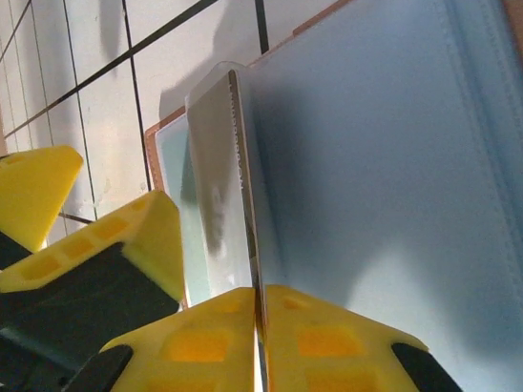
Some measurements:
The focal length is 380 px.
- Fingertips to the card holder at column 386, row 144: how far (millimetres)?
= 49
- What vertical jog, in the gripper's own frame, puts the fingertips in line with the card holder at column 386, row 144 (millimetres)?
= up by 39
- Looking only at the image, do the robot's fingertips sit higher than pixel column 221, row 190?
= no
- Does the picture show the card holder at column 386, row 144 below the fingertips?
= no
